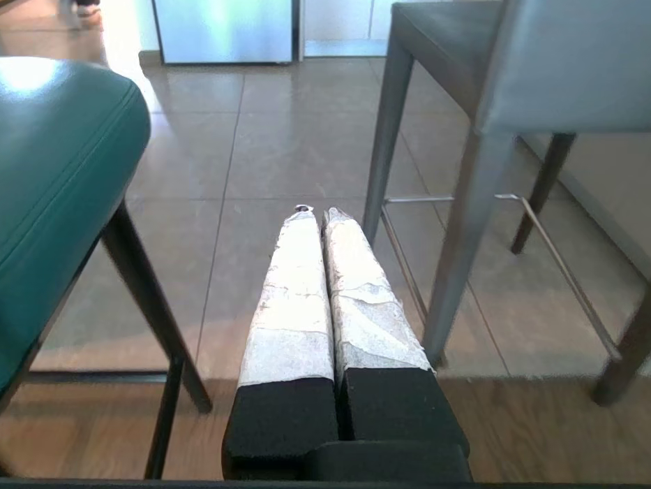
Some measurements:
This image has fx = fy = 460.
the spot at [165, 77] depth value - 2011 mm
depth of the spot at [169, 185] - 1340 mm
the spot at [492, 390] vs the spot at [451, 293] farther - The spot at [492, 390]
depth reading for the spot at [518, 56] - 446 mm
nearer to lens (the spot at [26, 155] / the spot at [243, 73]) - The spot at [26, 155]
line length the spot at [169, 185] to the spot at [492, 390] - 1018 mm
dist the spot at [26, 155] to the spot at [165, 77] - 1970 mm
